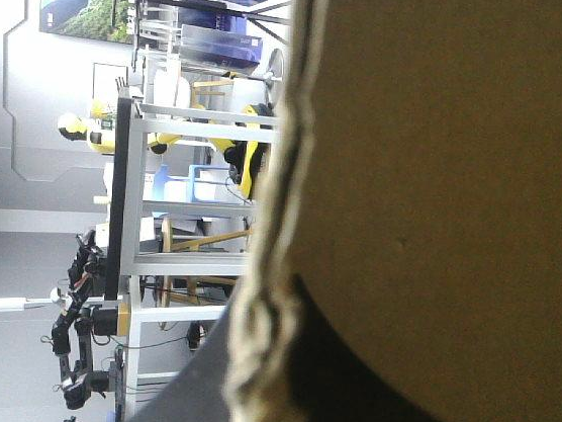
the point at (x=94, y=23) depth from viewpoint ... 569 centimetres
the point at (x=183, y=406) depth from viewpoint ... 7 centimetres
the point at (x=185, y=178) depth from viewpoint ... 518 centimetres
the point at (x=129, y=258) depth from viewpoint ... 196 centimetres
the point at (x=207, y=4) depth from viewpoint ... 234 centimetres
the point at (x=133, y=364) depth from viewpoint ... 212 centimetres
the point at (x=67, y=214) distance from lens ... 586 centimetres
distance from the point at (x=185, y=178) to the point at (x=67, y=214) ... 171 centimetres
